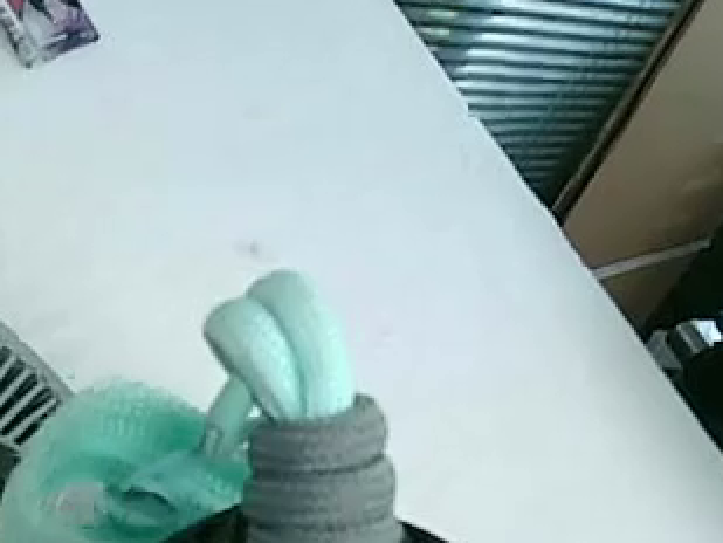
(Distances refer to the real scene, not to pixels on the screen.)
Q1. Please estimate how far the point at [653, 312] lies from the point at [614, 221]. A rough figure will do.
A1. roughly 42 centimeters

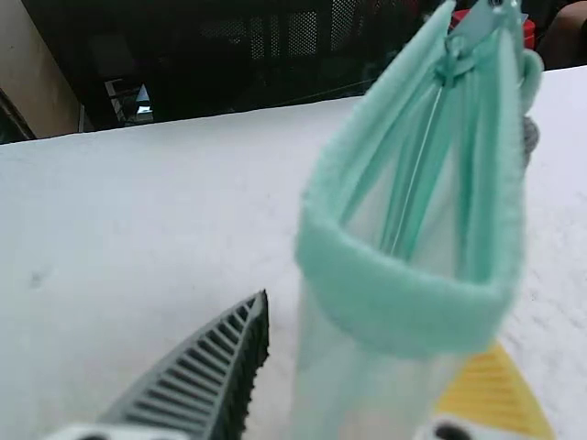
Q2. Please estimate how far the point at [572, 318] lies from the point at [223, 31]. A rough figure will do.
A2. roughly 55 centimeters

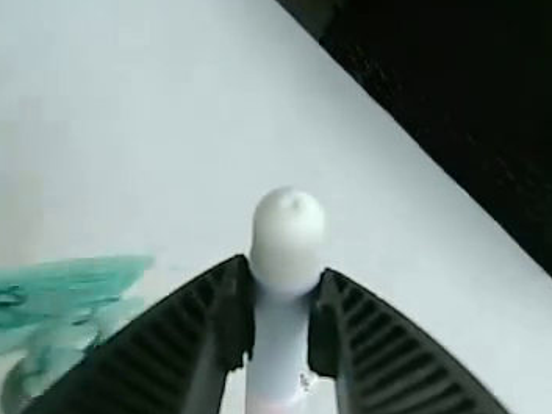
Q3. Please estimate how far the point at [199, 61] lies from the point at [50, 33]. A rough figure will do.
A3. roughly 10 centimeters

